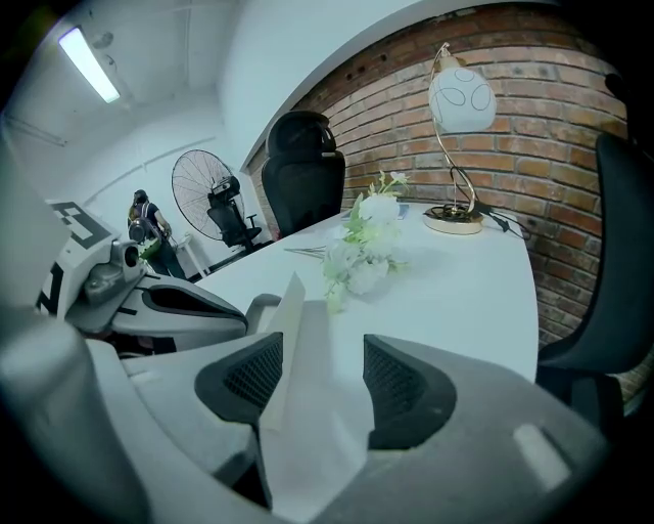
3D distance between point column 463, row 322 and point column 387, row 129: 73.5 cm.
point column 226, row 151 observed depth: 204.4 cm.
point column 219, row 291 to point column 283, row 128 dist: 55.2 cm.
